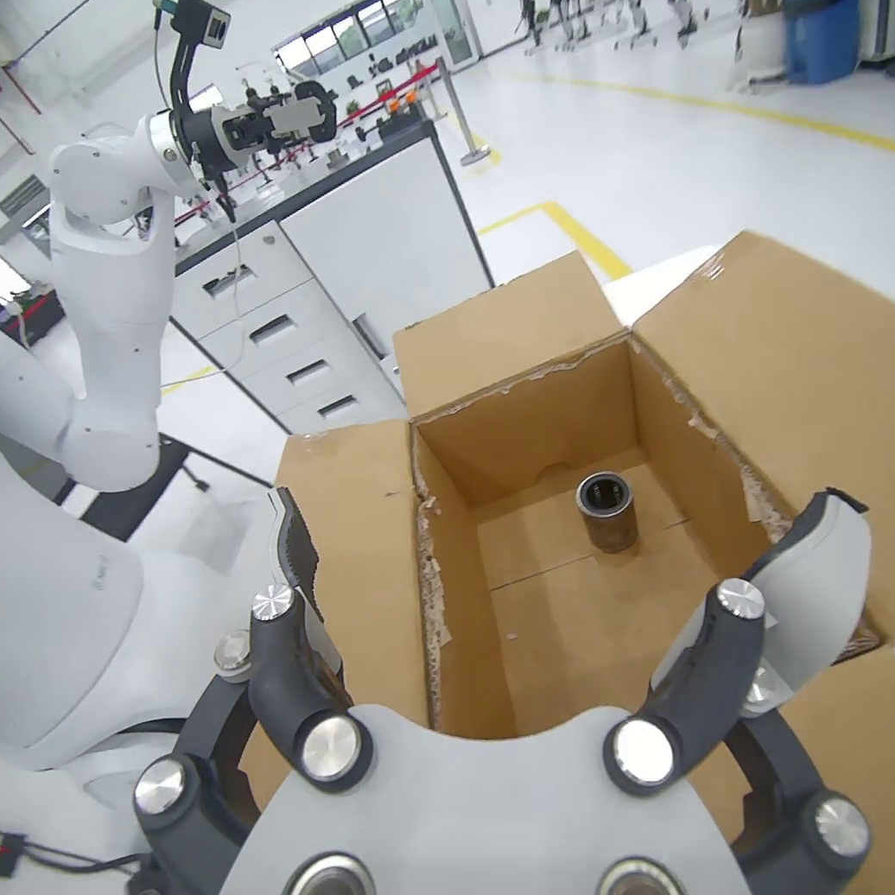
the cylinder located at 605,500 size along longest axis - 3 in
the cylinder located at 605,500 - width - 2 in
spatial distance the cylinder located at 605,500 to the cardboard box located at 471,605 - 6 in
